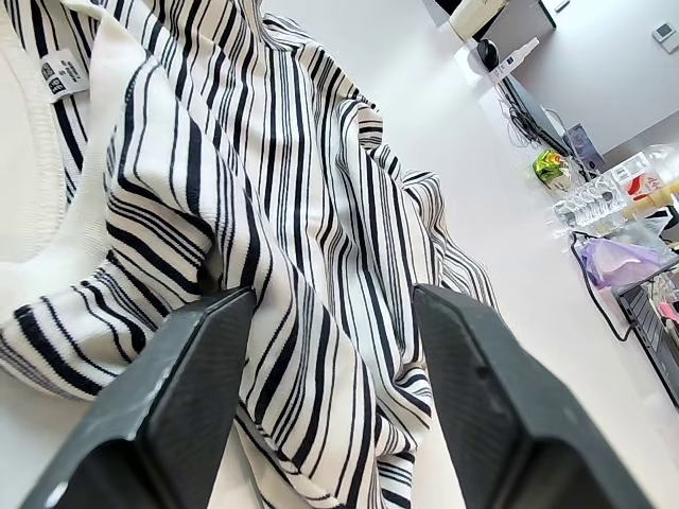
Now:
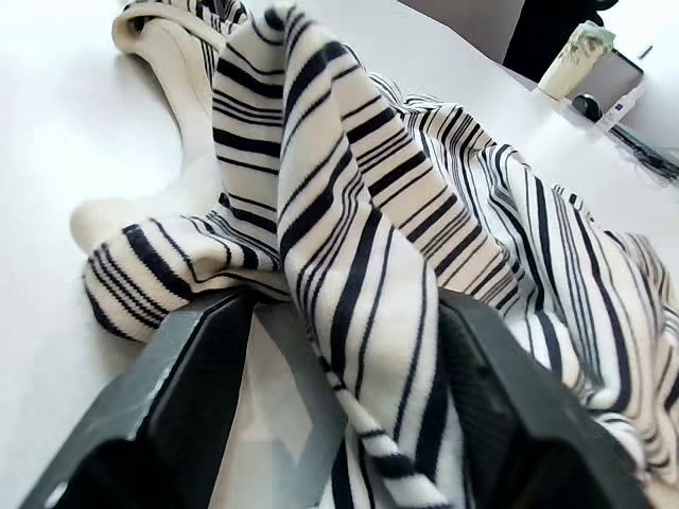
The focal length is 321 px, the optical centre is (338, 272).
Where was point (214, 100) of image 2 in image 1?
moved
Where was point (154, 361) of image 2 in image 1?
on the gripper
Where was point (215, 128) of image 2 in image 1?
moved
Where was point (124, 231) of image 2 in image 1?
moved
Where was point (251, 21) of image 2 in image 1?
out of view
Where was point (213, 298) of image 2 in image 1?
on the gripper
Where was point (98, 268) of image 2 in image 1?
moved
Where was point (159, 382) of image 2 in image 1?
on the gripper
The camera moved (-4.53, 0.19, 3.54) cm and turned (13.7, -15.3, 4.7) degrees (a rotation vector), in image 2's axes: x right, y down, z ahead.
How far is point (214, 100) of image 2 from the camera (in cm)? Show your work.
Match in image 1: it moved, so can't triangulate
Depth ≈ 8.8 cm
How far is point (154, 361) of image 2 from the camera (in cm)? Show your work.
Match in image 1: it moves with the camera, so can't triangulate
Depth ≈ 6.1 cm
